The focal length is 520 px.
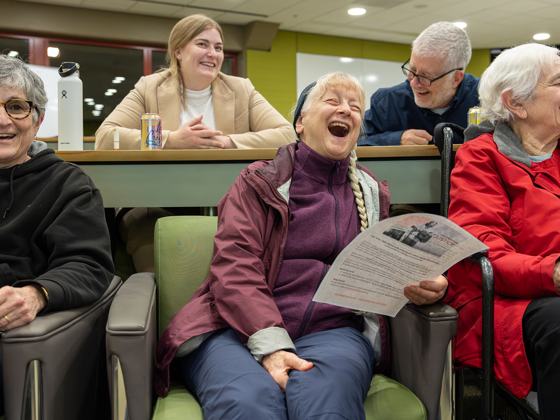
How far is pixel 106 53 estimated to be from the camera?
7.63 m

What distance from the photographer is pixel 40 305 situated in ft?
3.99

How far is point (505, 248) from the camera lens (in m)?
1.41

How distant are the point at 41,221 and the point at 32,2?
6468mm

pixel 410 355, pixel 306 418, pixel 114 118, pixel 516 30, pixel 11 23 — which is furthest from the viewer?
pixel 516 30

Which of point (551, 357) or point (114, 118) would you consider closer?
point (551, 357)

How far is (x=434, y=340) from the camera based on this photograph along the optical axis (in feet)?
4.07

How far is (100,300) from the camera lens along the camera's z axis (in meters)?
1.39

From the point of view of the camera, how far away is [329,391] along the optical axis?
115 centimetres

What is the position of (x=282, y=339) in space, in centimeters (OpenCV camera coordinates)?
(1, 31, 125)

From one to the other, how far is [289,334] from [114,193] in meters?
0.88

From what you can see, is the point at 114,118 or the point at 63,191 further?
the point at 114,118

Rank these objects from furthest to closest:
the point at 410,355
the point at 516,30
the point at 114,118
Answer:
the point at 516,30 > the point at 114,118 > the point at 410,355

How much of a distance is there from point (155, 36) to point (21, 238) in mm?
6714

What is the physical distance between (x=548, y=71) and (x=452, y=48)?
985 mm

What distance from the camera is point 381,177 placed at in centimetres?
196

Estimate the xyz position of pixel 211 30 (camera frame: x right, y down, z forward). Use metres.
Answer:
(-0.35, -0.92, 2.64)

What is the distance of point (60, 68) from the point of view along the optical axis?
2.06 metres

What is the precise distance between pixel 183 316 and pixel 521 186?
1045 millimetres

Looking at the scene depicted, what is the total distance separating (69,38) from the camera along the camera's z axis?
23.7 ft

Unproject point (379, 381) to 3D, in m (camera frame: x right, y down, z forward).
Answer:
(0.26, 0.45, 1.34)

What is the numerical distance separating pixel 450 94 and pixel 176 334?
1.92m
